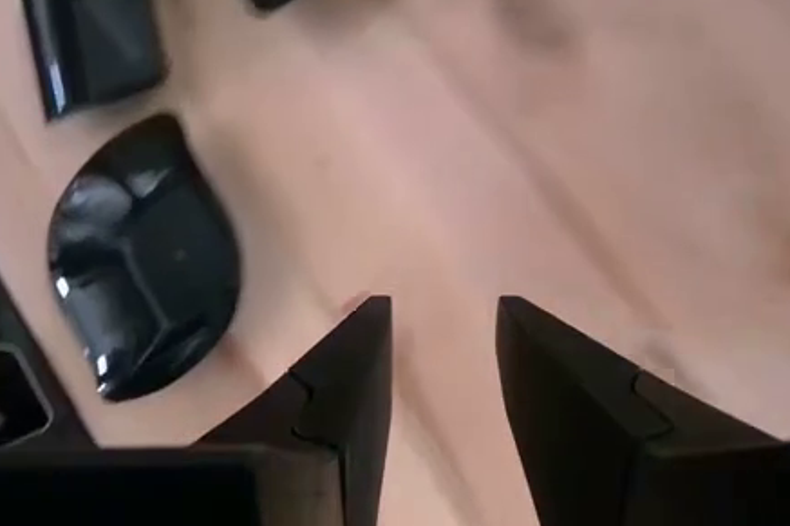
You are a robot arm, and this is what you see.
To drop the rounded plate located at (145, 282) out of the shot soonest, which way should the camera pan, right or left?
right

Which half, top or bottom, does the square plate located at (93, 38) occupy after the frame is given a three-quarter turn anticlockwise?
top

